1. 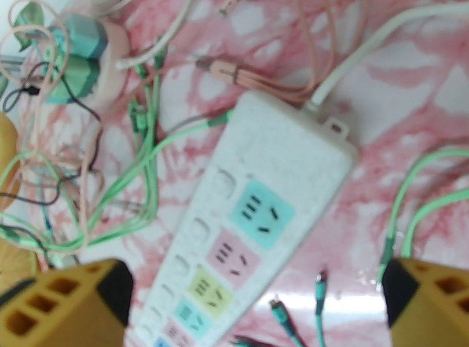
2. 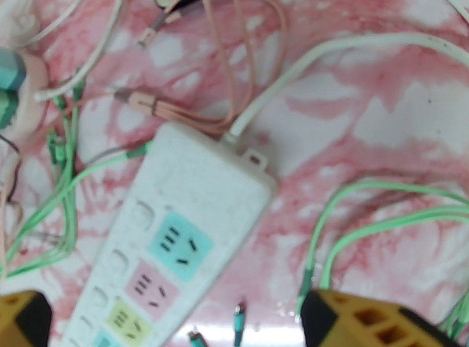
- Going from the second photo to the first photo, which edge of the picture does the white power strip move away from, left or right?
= left
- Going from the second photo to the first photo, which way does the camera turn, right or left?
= left
